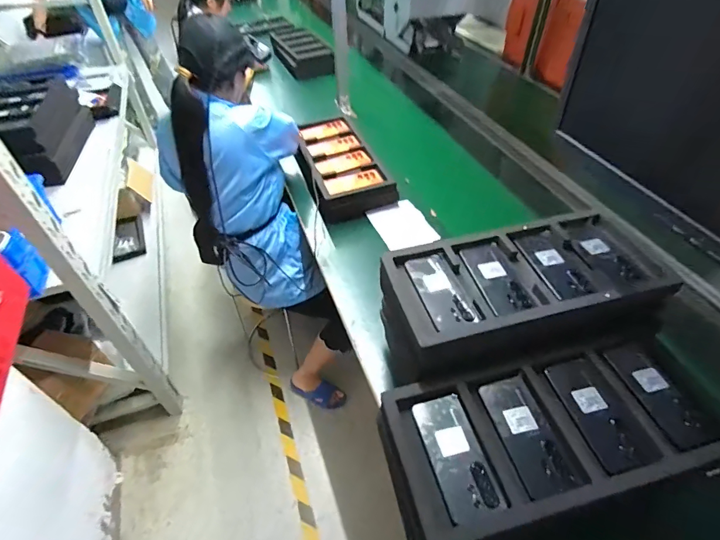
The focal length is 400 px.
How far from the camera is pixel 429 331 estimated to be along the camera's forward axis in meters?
0.64

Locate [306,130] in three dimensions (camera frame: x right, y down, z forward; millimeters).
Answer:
(-184, -484, 1399)

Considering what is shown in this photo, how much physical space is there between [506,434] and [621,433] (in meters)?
0.17

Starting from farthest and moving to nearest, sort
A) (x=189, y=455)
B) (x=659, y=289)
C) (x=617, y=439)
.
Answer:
1. (x=189, y=455)
2. (x=659, y=289)
3. (x=617, y=439)

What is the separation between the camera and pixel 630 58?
0.53m

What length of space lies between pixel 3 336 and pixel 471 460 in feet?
2.53

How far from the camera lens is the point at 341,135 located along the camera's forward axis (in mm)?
1401

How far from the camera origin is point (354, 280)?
1.19 metres

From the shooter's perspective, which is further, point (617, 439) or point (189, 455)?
point (189, 455)

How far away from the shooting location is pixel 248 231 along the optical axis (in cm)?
120.4

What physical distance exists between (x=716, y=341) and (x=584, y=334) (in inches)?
21.19

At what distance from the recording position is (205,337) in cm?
189.4

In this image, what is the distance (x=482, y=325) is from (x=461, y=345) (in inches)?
1.92

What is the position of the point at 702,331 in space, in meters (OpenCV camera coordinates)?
(0.832, 0.150, 0.980)

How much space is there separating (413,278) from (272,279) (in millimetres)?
667

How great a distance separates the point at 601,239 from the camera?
0.80 m

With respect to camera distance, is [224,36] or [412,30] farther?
[412,30]

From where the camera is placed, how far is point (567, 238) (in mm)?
795

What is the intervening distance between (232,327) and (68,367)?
0.71 meters

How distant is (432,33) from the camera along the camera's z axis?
2189mm

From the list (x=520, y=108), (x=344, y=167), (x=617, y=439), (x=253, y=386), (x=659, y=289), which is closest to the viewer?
(x=617, y=439)

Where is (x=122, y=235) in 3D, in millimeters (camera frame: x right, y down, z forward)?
(-1211, -175, 2056)

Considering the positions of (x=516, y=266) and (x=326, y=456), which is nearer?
(x=516, y=266)
